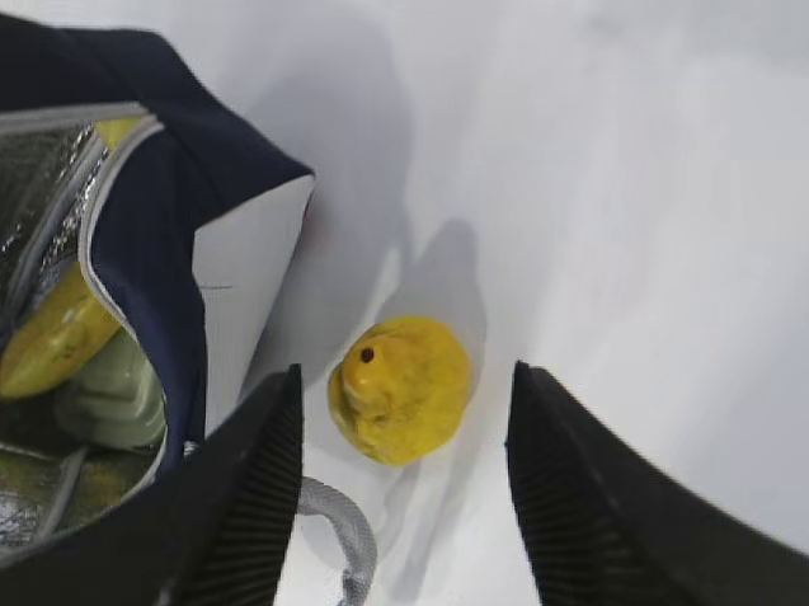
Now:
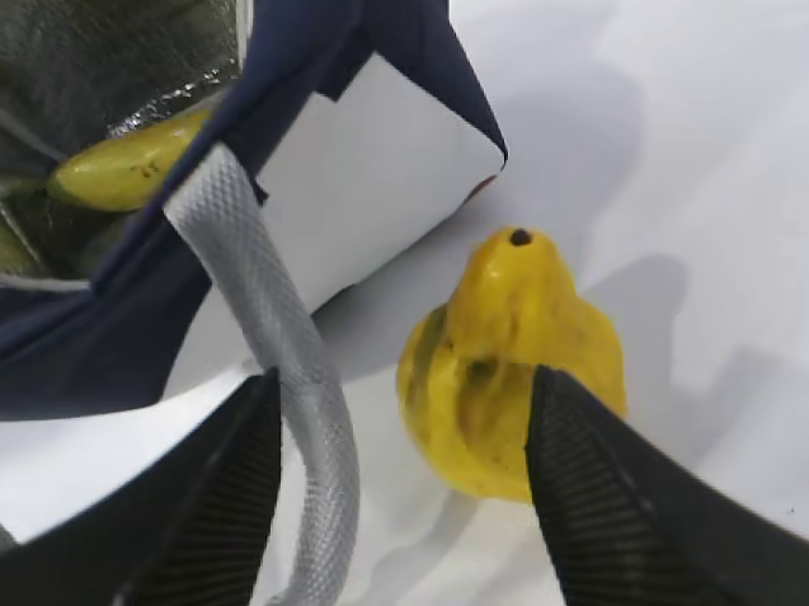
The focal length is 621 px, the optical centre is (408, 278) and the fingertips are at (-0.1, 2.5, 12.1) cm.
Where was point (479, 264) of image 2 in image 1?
[351, 376]
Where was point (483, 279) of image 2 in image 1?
[358, 384]
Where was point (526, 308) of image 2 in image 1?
[390, 386]
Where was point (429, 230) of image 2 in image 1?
[290, 256]
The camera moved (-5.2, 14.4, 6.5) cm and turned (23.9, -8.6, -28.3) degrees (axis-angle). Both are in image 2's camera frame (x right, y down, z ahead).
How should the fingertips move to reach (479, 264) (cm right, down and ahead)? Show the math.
In image 1: (351, 376)
Lens distortion: small
With the camera's turn undone = (351, 376) rotated by (-23.9, 8.6, 28.3) degrees = (325, 641)
Shift in y = 641 - 264 = 377 px
Pixels from centre = 641 - 278 = 363 px
Depth = (focal length × move down - pixels from centre × move ahead) / shift = (621 × 14.4 - 363 × 6.5) / 377 = (8942.4 - 2359.5) / 377 = 6582.9 / 377 = 17.5 cm
Right of the camera = (x - centre x) × depth / focal length = (479 - 408) × 17.5 / 621 = 2.0 cm
Down from the camera = (y - centre y) × depth / focal length = (264 - 278) × 17.5 / 621 = -0.4 cm
Offset = (right, down, depth) - fingertips = (2.0, -0.4, 17.5) - (-0.1, 2.5, 12.1) = (2.1, -2.9, 5.4) cm
Between the fingers? no
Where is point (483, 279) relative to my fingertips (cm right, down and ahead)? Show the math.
In image 1: (358, 384)
Lens distortion: small
With the camera's turn undone = (358, 384) rotated by (-23.9, 8.6, 28.3) degrees = (326, 655)
Shift in y = 655 - 279 = 376 px
Pixels from centre = 655 - 278 = 377 px
Depth = (focal length × move down - pixels from centre × move ahead) / shift = (621 × 14.4 - 377 × 6.5) / 376 = (8942.4 - 2450.5) / 376 = 6491.9 / 376 = 17.3 cm
Right of the camera = (x - centre x) × depth / focal length = (483 - 408) × 17.3 / 621 = 2.1 cm
Down from the camera = (y - centre y) × depth / focal length = (279 - 278) × 17.3 / 621 = 0.0 cm
Offset = (right, down, depth) - fingertips = (2.1, 0.0, 17.3) - (-0.1, 2.5, 12.1) = (2.2, -2.5, 5.2) cm
Between the fingers? no
